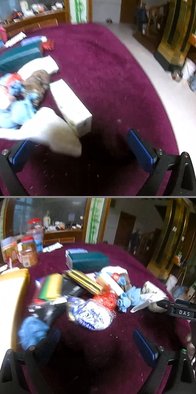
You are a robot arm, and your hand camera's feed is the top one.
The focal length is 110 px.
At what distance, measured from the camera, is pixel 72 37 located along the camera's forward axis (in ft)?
1.281

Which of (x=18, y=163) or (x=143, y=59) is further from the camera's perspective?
(x=143, y=59)

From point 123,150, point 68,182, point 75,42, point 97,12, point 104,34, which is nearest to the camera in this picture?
point 68,182

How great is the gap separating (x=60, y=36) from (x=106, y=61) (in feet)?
0.918

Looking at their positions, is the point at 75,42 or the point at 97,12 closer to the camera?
the point at 75,42

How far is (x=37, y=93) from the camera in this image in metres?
0.159

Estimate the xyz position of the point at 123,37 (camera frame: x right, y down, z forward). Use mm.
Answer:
(725, -1543, 2370)

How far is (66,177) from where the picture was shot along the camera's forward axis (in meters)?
0.109

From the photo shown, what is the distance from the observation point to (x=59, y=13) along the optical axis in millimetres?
808

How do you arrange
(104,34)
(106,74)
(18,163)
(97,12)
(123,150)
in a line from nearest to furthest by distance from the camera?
(18,163) → (123,150) → (106,74) → (104,34) → (97,12)

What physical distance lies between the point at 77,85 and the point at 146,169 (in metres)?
0.190

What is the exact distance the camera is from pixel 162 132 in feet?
0.529

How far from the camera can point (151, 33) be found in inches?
90.46

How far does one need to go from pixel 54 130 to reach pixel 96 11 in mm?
4449

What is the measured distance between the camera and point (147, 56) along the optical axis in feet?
5.987

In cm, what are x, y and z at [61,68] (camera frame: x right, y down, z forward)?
(-9.1, -7.7, 24.9)

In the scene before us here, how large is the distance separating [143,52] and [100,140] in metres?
2.288

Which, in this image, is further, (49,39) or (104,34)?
(104,34)

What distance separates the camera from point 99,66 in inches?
10.23

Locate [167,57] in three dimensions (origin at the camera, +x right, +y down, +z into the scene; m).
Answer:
(1.290, -0.704, 1.496)

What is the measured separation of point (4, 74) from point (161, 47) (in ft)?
7.357

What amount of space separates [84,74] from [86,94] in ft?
0.199

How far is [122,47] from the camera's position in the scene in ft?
1.113
